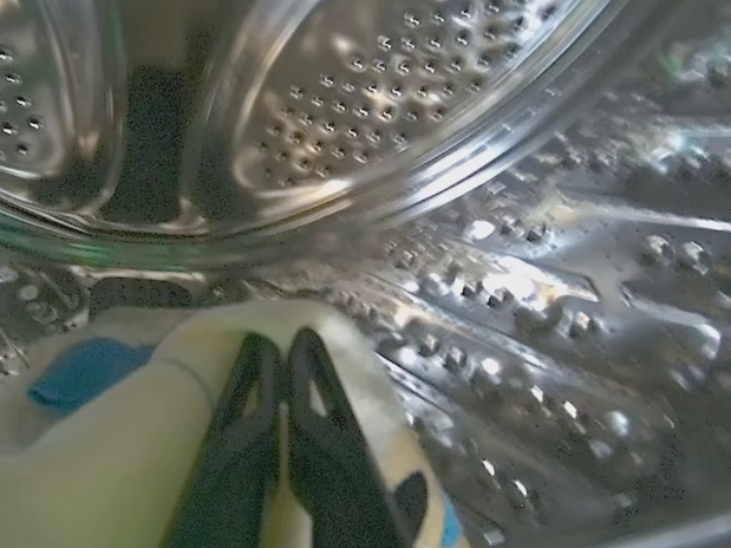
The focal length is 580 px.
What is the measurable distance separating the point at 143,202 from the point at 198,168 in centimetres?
4.1

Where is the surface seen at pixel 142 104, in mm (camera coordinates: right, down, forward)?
(-119, -91, 294)

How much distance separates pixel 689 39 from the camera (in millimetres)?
268

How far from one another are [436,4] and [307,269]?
0.507 feet

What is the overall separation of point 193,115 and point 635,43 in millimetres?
222

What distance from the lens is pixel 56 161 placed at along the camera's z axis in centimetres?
30.4

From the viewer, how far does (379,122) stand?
1.041 feet

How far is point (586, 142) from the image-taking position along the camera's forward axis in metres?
0.301

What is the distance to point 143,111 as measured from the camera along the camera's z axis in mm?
297

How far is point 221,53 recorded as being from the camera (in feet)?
0.925

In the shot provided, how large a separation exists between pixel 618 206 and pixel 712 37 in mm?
81

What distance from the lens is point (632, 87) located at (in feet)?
0.942

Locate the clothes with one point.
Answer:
(78, 521)

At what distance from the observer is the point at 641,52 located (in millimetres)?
283

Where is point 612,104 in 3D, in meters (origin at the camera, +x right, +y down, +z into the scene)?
(0.119, -0.083, 0.294)
